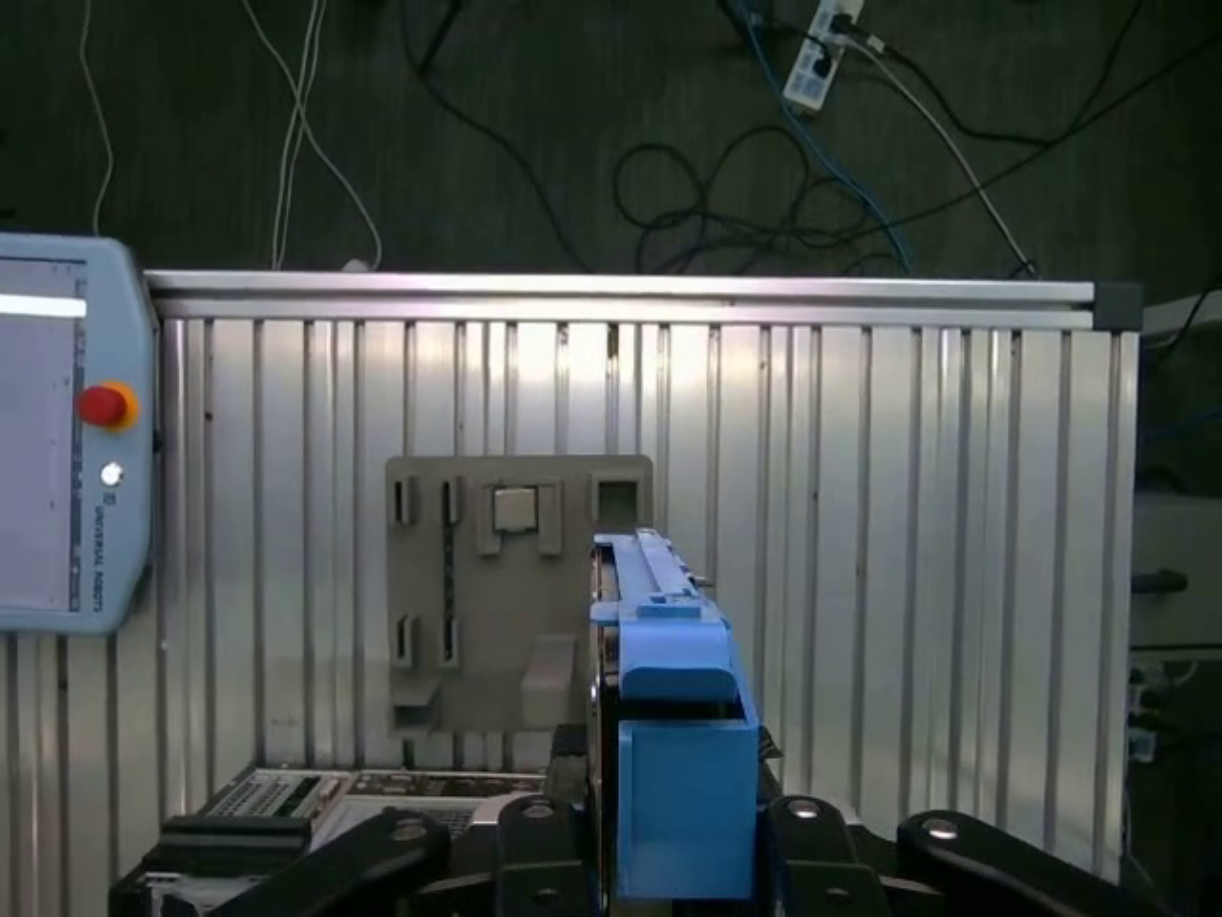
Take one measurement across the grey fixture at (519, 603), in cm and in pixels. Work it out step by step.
True size ≈ 21.7 cm
Edge pixels: (519, 457), (519, 732)
Size in the image = 732 - 457 = 275 px
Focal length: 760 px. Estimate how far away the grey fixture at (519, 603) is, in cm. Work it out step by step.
Depth = focal length * true size / size in the image = 760 * 21.7 / 275 = 60.0 cm
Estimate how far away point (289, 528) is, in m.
0.599
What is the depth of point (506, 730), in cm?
59.8
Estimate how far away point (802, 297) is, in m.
0.595
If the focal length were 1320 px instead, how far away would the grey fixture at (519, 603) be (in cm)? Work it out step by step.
Depth = focal length * true size / size in the image = 1320 * 21.7 / 275 = 104.2 cm
